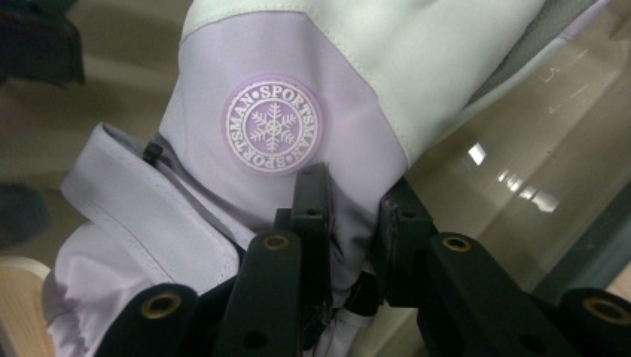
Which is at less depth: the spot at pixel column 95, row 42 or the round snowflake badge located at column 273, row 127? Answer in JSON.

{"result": "round snowflake badge located at column 273, row 127"}

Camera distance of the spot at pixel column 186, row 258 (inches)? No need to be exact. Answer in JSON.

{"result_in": 3}

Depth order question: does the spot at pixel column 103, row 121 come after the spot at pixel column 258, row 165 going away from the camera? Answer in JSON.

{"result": true}

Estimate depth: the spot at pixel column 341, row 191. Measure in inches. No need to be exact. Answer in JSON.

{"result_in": 3}

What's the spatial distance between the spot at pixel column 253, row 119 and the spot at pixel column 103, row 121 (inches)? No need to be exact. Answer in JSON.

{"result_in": 5}

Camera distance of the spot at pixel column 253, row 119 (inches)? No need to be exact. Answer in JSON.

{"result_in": 3}

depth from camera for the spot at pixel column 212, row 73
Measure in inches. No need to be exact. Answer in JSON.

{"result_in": 3}

